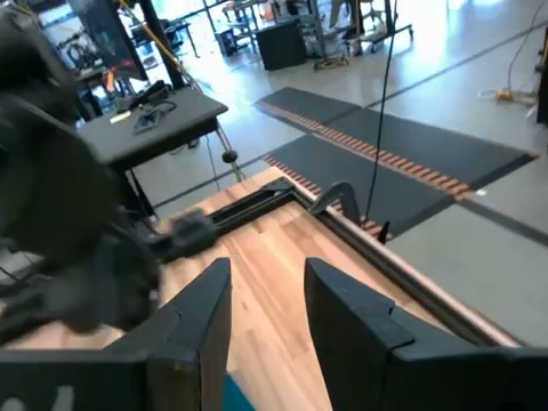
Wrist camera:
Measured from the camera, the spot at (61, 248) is 202 mm away.
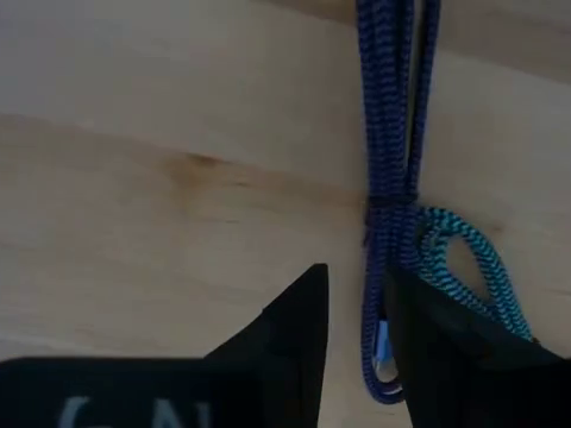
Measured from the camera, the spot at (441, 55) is 108 mm away.
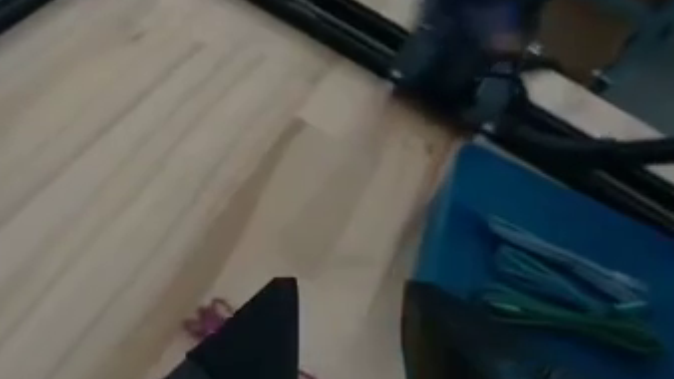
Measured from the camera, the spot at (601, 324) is 567 mm away.
